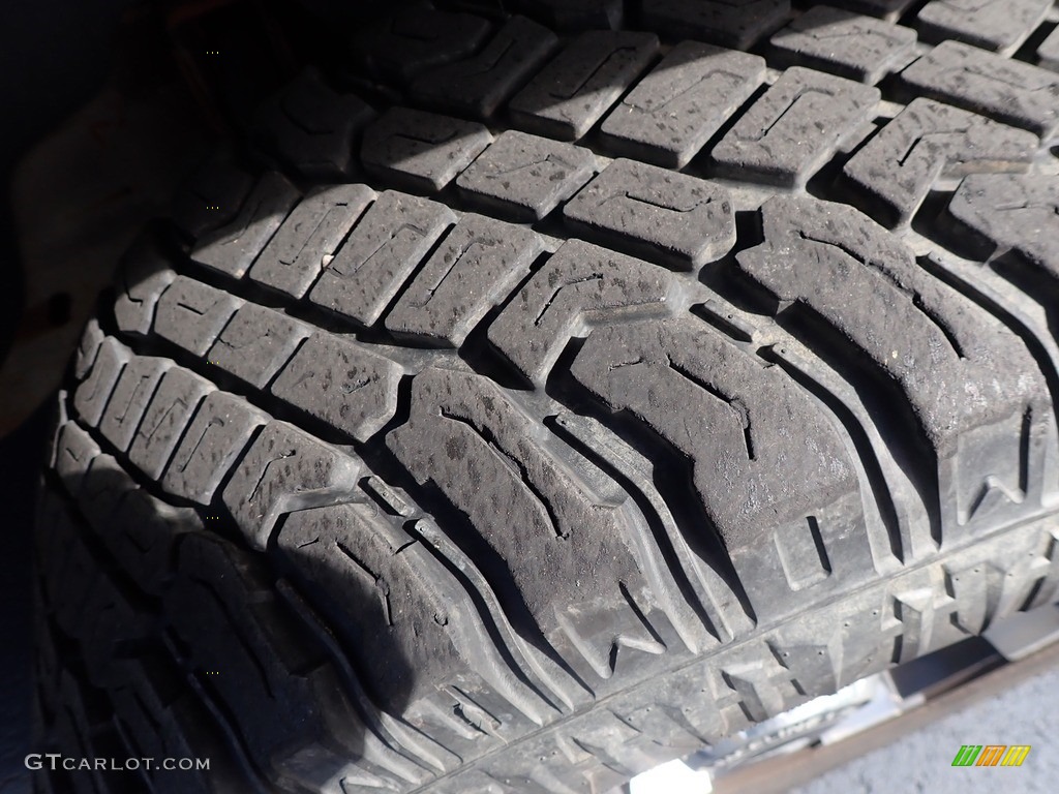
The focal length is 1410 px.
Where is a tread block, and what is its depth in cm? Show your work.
Position in the image: (912, 344)
Edges: (776, 199), (1026, 465)
Apparent size = √((1026 - 776)² + (465 - 199)²) = 365 px
Physical size ≈ 7.5 cm
Depth = focal length · physical size / apparent size = 1410 · 7.5 / 365 = 29.0 cm
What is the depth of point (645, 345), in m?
0.293
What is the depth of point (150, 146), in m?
0.409
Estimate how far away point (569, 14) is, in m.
0.353
